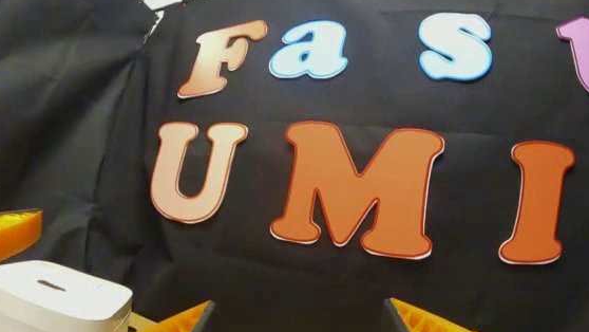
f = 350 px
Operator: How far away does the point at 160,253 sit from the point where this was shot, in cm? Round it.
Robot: 82
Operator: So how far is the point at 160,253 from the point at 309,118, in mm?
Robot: 553
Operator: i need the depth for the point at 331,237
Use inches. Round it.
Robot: 26
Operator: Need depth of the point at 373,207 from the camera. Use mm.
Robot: 658
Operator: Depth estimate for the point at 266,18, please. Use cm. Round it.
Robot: 98
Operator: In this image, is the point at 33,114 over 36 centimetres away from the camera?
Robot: yes
